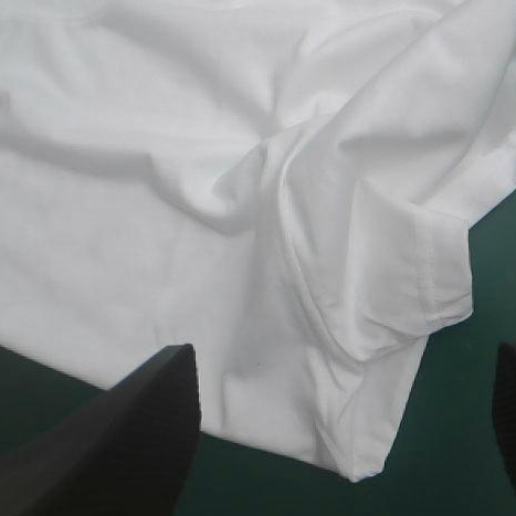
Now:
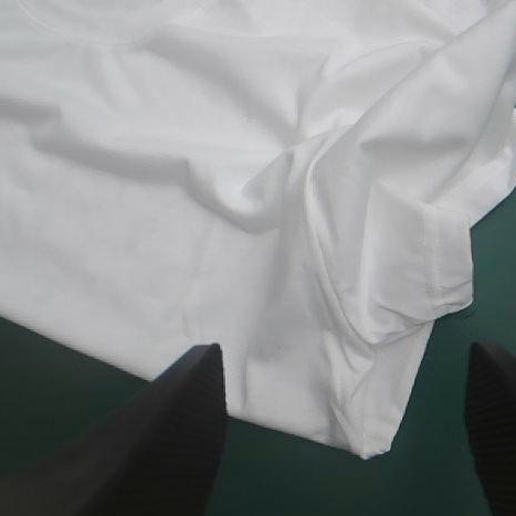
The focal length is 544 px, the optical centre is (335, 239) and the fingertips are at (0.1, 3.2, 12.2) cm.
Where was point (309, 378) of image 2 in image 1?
[292, 395]
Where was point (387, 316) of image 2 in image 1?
[376, 331]
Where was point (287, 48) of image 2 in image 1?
[259, 21]
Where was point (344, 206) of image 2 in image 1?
[322, 213]
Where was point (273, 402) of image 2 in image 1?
[254, 421]
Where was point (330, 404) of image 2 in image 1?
[316, 425]
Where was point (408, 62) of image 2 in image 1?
[399, 36]
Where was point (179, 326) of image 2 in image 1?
[151, 337]
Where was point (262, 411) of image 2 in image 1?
[242, 430]
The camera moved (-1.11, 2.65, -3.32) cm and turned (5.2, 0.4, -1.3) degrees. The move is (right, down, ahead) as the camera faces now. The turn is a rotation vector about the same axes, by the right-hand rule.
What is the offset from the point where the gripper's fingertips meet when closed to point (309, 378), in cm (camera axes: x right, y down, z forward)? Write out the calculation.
In image 1: (292, 395)
Lens distortion: small
Corrected for the turn = (292, 395) rotated by (-5.2, -0.4, 1.3) degrees = (283, 449)
Disparity in y = 449 - 378 = 71 px
Pixels from centre = 449 - 239 = 210 px
Depth = (focal length * move down - pixels from centre * move ahead) / disparity = (544 * 2.65 - 210 * (-3.32)) / 71 = (1441.6 - (-697.2)) / 71 = 2138.8 / 71 = 30.1 cm
Right of the camera = (x - centre x) * depth / focal length = (309 - 335) * 30.1 / 544 = -1.4 cm
Down from the camera = (y - centre y) * depth / focal length = (378 - 239) * 30.1 / 544 = 7.7 cm
Offset = (right, down, depth) - fingertips = (-1.4, 7.7, 30.1) - (0.1, 3.2, 12.2) = (-1.5, 4.5, 17.9) cm
Would the fingertips close on that exact spot? no
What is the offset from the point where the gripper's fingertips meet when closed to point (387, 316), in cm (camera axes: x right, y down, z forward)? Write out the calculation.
In image 1: (376, 331)
Lens distortion: small
Corrected for the turn = (376, 331) rotated by (-5.2, -0.4, 1.3) degrees = (370, 384)
Disparity in y = 384 - 316 = 68 px
Pixels from centre = 384 - 239 = 145 px
Depth = (focal length * move down - pixels from centre * move ahead) / disparity = (544 * 2.65 - 145 * (-3.32)) / 68 = (1441.6 - (-481.4)) / 68 = 1923 / 68 = 28.3 cm
Right of the camera = (x - centre x) * depth / focal length = (387 - 335) * 28.3 / 544 = 2.7 cm
Down from the camera = (y - centre y) * depth / focal length = (316 - 239) * 28.3 / 544 = 4.0 cm
Offset = (right, down, depth) - fingertips = (2.7, 4.0, 28.3) - (0.1, 3.2, 12.2) = (2.6, 0.8, 16.1) cm
Would the fingertips close on that exact spot? no
